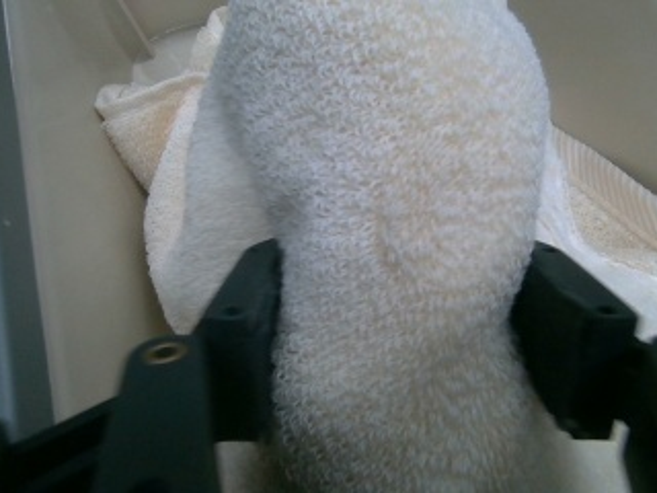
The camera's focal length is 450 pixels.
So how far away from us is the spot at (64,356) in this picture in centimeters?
roughly 10.0 centimetres
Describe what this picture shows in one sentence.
A black gripper holds a bunched-up, off-white terry cloth above more pale cloth in a beige container.
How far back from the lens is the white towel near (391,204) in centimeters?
roughly 8.4 centimetres
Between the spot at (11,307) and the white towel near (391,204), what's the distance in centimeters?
roughly 7.7 centimetres
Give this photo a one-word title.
Towels
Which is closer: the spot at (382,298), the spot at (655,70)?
the spot at (382,298)
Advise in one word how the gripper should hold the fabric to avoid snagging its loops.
Gently
